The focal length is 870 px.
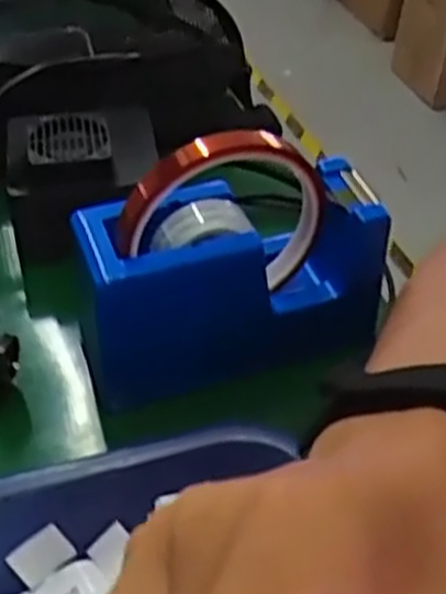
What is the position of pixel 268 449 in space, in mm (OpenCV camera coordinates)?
(17, 57, 327)

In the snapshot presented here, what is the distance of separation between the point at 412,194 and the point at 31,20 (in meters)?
1.480

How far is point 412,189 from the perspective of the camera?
1909 mm

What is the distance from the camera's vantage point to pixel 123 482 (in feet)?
1.052

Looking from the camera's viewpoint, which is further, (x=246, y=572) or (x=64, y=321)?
(x=64, y=321)

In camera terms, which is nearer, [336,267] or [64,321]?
[336,267]

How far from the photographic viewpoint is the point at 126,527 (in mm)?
320

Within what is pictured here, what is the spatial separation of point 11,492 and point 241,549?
0.544 ft

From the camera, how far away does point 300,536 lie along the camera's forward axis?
0.547 feet

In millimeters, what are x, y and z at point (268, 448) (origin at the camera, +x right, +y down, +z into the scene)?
(17, 56, 327)

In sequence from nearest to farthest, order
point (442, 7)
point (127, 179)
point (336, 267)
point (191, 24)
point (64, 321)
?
point (336, 267), point (127, 179), point (64, 321), point (191, 24), point (442, 7)

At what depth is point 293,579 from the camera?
0.529 ft

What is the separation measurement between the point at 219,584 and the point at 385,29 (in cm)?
233.6

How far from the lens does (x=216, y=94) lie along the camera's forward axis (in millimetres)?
562

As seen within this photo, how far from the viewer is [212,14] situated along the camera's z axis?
581 millimetres

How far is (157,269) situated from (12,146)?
19.0 cm

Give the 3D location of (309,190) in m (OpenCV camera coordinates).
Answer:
(0.035, -0.044, 0.356)

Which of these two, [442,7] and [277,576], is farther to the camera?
[442,7]

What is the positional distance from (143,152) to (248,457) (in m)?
0.184

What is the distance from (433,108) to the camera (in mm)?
2045

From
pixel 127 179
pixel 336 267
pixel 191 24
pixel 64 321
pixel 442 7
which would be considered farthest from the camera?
pixel 442 7

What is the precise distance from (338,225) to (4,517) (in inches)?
6.99

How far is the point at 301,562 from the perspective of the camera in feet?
0.537
